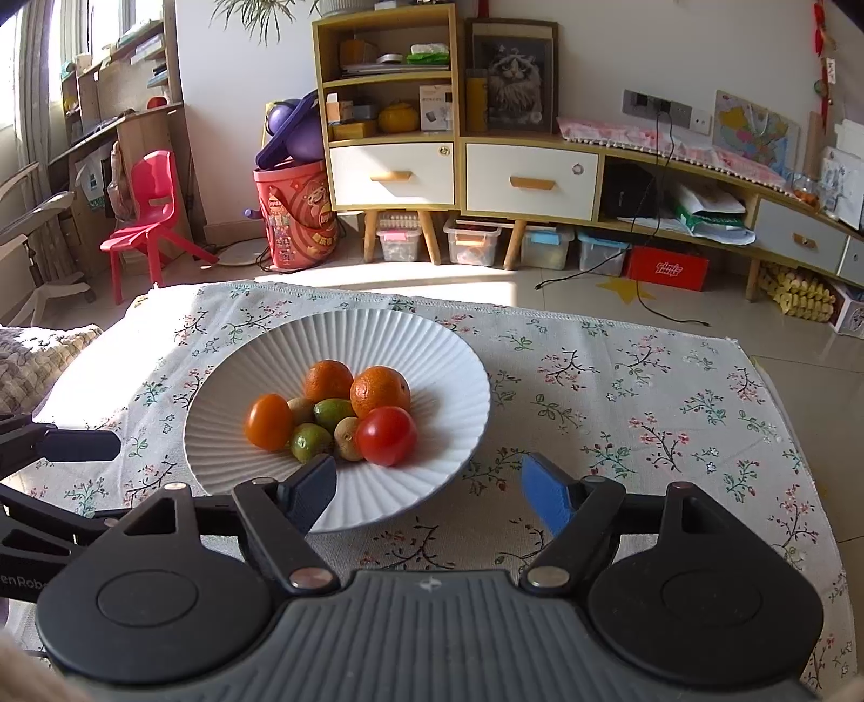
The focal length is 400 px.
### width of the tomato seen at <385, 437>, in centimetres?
Around 3.8 centimetres.

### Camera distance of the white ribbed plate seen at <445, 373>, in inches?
Around 11.4 inches.

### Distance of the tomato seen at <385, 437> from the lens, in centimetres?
Around 22.6 centimetres.

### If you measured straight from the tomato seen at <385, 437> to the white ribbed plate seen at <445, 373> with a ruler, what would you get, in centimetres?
Around 8.2 centimetres.

